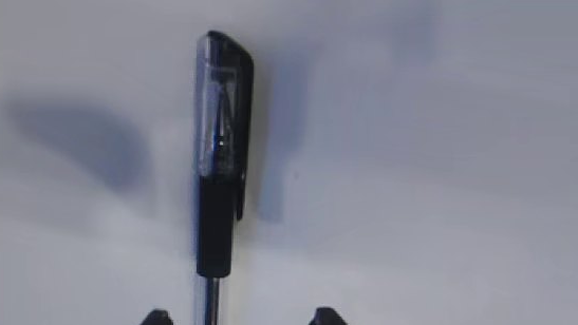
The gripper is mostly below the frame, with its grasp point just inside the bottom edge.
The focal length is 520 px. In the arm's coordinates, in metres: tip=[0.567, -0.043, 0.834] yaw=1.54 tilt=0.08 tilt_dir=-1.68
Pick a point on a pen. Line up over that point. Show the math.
Pen: pixel (224, 72)
Where the gripper would land: (245, 245)
Gap right in the picture ≈ -0.007 m
Gap up in the picture ≈ 0.051 m
Picture right, in the arm's axes = (cos(yaw), sin(yaw)) = (cos(1.54), sin(1.54)) = (0.031, 1.000)
Picture up, in the arm's axes = (-sin(yaw), cos(yaw)) = (-1.000, 0.031)
Move = gap right × picture right + gap up × picture up = -0.007 × (0.031, 1.000) + 0.051 × (-1.000, 0.031) = (-0.051, -0.005) m
Goal = tip + move = (0.567, -0.043) + (-0.051, -0.005) = (0.516, -0.048) m
Length of the move = √((-0.051)² + (-0.005)²) = 0.051 m
Already lined up (within 0.02 m)? 0.051 ≥ 0.02, so no
